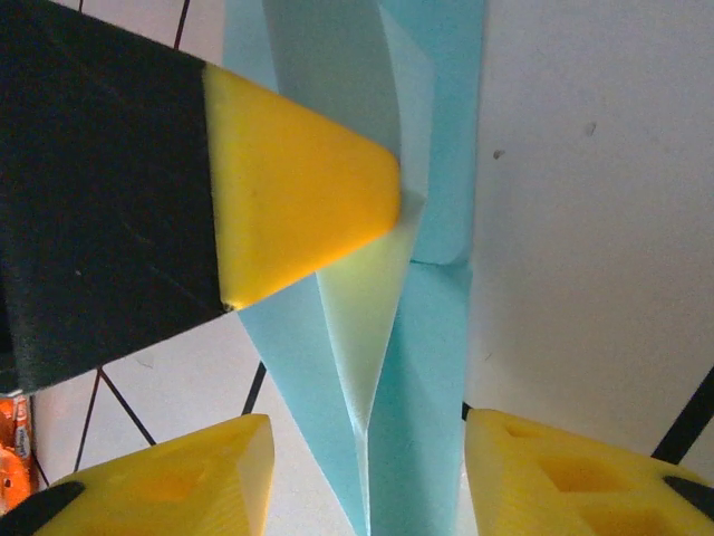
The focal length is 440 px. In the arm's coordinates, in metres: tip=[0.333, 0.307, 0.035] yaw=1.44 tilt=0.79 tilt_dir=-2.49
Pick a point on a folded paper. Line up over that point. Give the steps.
Folded paper: at (430, 370)
Where the gripper would land: (410, 416)
Gap right in the picture ≈ 0.006 m
Gap up in the picture ≈ 0.012 m
Picture right, in the arm's axes = (cos(yaw), sin(yaw)) = (cos(1.44), sin(1.44)) = (0.130, 0.991)
Picture up, in the arm's axes = (-sin(yaw), cos(yaw)) = (-0.991, 0.130)
Move = gap right × picture right + gap up × picture up = 0.006 × (0.130, 0.991) + 0.012 × (-0.991, 0.130) = (-0.011, 0.008) m
Target = tip + move = (0.333, 0.307) + (-0.011, 0.008) = (0.322, 0.315) m
Distance to move = √((-0.011)² + 0.008²) = 0.014 m
Lined up before moving (within 0.02 m)? 0.014 < 0.02, so yes
